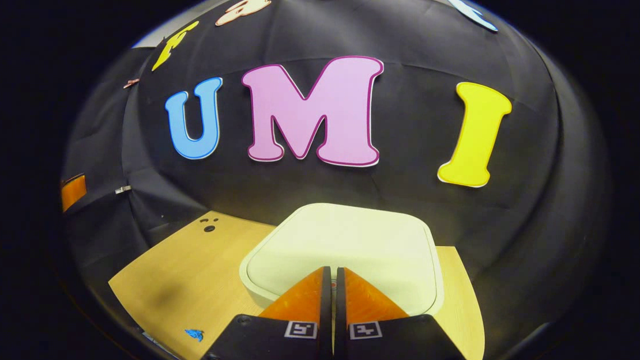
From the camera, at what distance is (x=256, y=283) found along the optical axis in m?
0.139

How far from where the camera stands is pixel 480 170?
322mm

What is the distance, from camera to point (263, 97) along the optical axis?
400 millimetres

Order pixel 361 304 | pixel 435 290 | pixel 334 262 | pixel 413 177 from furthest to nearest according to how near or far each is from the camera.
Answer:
pixel 413 177 → pixel 334 262 → pixel 435 290 → pixel 361 304

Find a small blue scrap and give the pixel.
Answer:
(194,334)

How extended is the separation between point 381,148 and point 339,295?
0.358 meters

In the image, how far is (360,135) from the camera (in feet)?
1.266

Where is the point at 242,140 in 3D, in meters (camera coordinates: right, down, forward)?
(-0.217, -0.127, 0.478)

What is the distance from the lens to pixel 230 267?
454 millimetres

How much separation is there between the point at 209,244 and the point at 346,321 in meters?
0.676

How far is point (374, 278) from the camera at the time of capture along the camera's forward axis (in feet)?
0.500

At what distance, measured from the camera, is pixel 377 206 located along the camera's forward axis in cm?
47.7

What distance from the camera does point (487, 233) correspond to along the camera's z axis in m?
0.391

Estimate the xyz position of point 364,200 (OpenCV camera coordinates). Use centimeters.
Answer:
(11.6, 6.1, 47.8)

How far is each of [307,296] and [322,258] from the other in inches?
3.72

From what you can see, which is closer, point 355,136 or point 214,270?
point 355,136

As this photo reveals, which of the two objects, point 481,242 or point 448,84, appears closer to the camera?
point 448,84

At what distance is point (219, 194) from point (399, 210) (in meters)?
0.646
